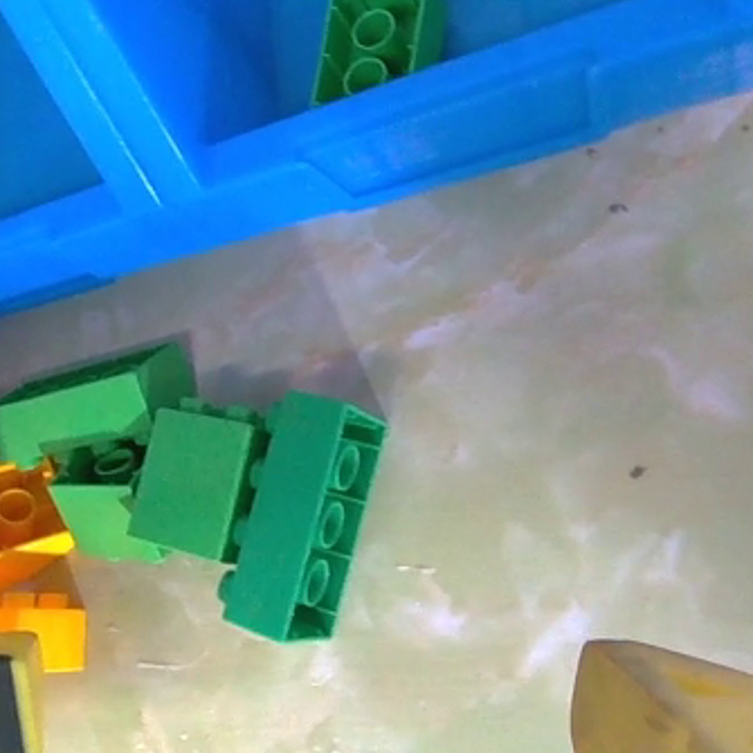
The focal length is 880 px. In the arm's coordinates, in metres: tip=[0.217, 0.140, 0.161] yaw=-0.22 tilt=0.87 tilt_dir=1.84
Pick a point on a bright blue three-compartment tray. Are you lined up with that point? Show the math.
Bright blue three-compartment tray: pixel (520, 79)
Spot straight below the gripper: (565, 652)
Gap right in the image ≈ 0.017 m (as if seen from straight overhead; perspective puts the point's pixel left of the landing spot)
Gap up in the image ≈ 0.127 m
Image right, in the arm's axes = (cos(yaw), sin(yaw)) = (cos(-0.22), sin(-0.22)) = (0.976, -0.218)
Image up, in the arm's axes = (-sin(yaw), cos(yaw)) = (0.218, 0.976)
Move = gap right × image right + gap up × image up = 0.017 × (0.976, -0.218) + 0.127 × (0.218, 0.976) = (0.044, 0.120) m
Goal = tip + move = (0.217, 0.140) + (0.044, 0.120) = (0.261, 0.260) m
Distance to move = √(0.044² + 0.120²) = 0.128 m
Lined up (within 0.02 m)? 0.128 ≥ 0.02, so no
